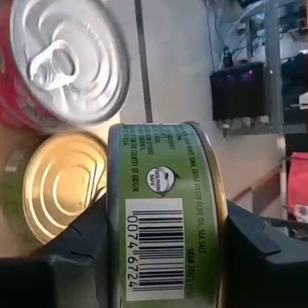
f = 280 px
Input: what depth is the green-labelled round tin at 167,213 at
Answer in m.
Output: Somewhere near 0.077 m.
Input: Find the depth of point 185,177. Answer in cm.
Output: Approximately 8.2 cm.
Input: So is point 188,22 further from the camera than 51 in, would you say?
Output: Yes
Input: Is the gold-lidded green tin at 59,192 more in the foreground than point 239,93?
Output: Yes
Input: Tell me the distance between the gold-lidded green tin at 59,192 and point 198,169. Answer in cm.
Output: I'd say 12.7 cm.
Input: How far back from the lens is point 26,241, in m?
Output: Roughly 0.189 m from the viewpoint.
